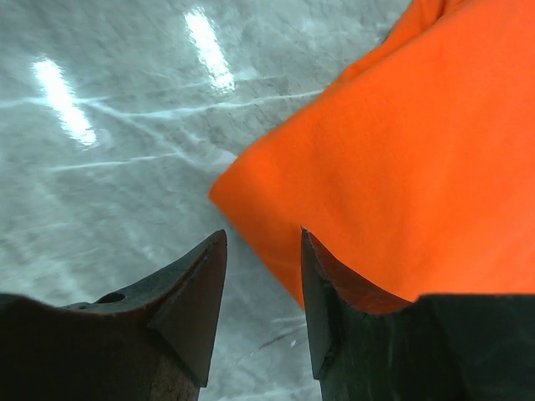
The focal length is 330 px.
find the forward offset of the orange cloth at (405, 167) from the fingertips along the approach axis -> The orange cloth at (405, 167) is 3.3cm ahead.
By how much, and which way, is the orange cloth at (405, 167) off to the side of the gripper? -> About 6.9cm right.
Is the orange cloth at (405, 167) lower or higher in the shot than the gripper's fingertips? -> The orange cloth at (405, 167) is higher in the shot.
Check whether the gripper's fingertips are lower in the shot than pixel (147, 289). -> No.
